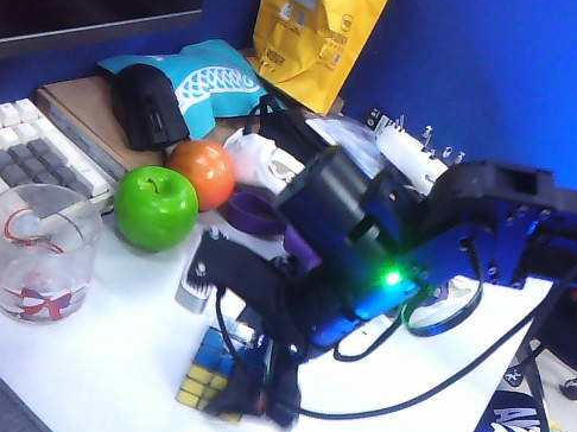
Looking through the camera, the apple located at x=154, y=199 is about 503 millimetres away.
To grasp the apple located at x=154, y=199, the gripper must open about 77 millimetres.
